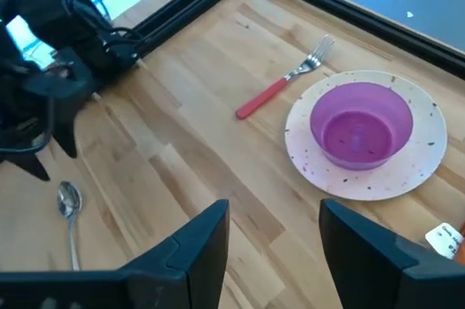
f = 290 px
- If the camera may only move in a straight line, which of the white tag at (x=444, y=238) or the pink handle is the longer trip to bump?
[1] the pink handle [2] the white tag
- 1
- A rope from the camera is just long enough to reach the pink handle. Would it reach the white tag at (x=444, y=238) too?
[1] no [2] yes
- 2
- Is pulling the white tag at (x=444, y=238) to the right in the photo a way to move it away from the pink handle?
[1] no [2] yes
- 2
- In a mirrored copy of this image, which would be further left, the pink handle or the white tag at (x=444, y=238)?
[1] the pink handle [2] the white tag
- 2
